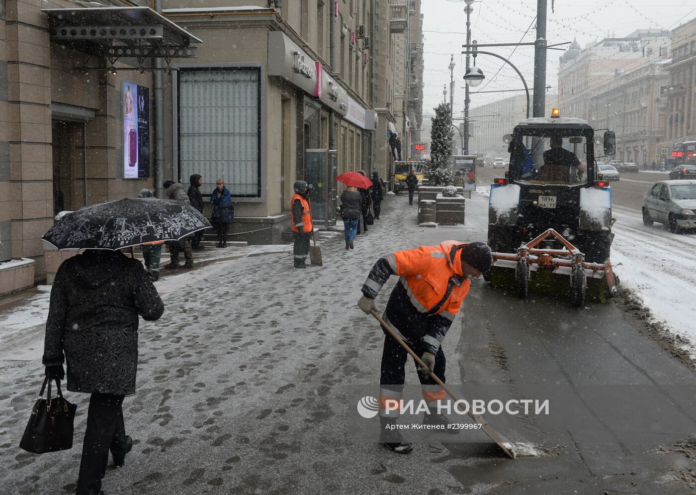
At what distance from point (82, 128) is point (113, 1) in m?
2.48

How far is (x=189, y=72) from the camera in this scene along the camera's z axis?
15703 mm

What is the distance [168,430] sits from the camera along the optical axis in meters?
4.77

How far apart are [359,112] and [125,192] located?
18.3 m

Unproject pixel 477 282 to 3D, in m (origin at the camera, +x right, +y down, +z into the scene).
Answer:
(2.22, 0.60, 11.20)

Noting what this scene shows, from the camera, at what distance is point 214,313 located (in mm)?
8477

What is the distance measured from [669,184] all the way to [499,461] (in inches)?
718

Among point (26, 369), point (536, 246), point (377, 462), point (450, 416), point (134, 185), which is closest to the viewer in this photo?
point (377, 462)

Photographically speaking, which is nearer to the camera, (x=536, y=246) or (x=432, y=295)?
(x=432, y=295)

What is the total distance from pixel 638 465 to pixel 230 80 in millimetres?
13376

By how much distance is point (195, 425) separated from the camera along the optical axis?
4859 mm

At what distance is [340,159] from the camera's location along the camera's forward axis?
27312mm

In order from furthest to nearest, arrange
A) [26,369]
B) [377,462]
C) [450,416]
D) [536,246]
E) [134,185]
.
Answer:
[134,185]
[536,246]
[26,369]
[450,416]
[377,462]

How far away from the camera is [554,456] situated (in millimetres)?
4410

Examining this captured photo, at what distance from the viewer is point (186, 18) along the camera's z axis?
15.4m

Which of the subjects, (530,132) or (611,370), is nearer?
(611,370)

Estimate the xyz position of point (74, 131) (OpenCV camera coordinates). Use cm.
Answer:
(-526, -223, 1253)

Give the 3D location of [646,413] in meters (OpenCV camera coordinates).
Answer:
(2.36, 1.32, 5.16)

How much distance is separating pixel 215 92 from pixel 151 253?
6402mm

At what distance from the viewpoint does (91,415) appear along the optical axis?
12.2ft

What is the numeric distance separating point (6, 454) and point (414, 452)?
2.77m

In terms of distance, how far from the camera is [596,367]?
634cm
